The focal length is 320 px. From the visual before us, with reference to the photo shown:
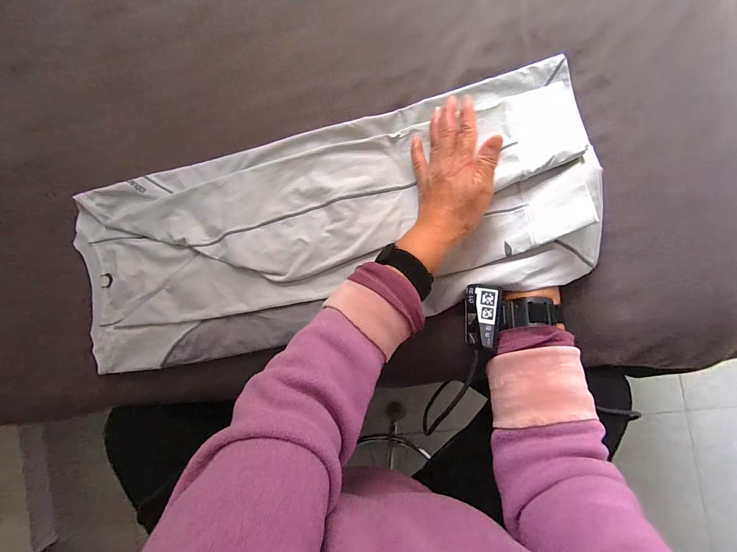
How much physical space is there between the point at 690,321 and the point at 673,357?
0.149 ft

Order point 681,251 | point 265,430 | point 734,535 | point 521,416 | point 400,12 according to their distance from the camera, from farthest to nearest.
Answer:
1. point 734,535
2. point 400,12
3. point 681,251
4. point 521,416
5. point 265,430

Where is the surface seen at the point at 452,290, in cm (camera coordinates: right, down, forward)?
(9.9, 1.7, 37.8)

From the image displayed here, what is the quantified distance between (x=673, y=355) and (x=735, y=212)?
0.17 metres

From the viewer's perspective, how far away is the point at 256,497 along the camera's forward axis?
0.18 meters

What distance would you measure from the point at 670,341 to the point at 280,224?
48.4cm

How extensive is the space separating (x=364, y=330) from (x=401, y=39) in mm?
382

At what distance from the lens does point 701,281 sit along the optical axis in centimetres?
34.9

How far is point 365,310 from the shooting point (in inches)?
11.34

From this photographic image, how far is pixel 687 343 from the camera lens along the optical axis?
36.4 centimetres

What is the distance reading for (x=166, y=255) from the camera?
0.45m

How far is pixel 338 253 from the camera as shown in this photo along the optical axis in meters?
0.41

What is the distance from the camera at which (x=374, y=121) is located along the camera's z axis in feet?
1.35

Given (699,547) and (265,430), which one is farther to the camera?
(699,547)

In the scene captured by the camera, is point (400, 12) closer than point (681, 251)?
No

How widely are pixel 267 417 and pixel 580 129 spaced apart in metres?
0.41

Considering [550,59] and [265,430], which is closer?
[265,430]

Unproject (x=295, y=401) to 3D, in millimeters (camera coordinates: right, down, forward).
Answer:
(-54, 93, 238)

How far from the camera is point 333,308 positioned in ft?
0.96

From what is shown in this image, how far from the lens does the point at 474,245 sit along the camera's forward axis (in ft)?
1.23

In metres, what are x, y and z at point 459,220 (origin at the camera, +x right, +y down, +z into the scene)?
(0.092, -0.057, 0.327)

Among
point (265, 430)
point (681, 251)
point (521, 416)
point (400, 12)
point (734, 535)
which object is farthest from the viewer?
point (734, 535)

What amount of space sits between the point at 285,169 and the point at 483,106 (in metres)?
0.26
